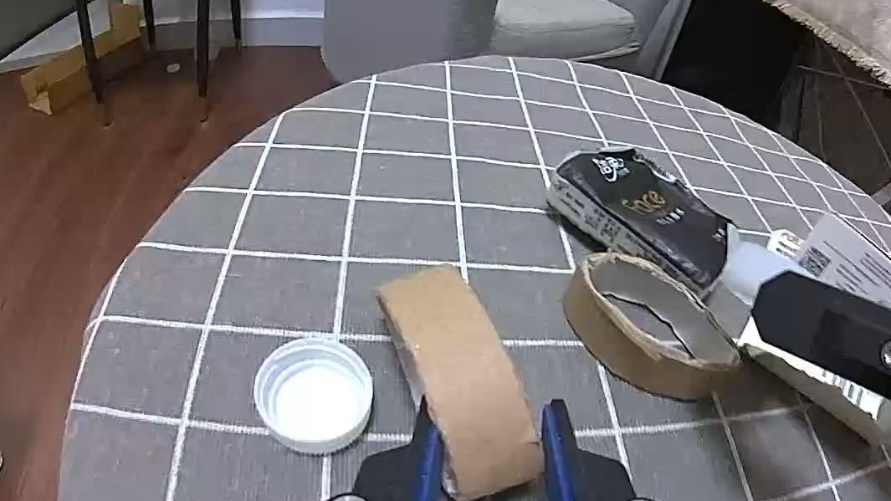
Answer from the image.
In this photo, which way should my eyes move to go from the white plastic lid to the brown cardboard tape core, right or left?
Right.
Which horizontal direction in the image must a gripper holding the white plastic lid go to deliver it to the brown cardboard tape core, left or right?
Right.
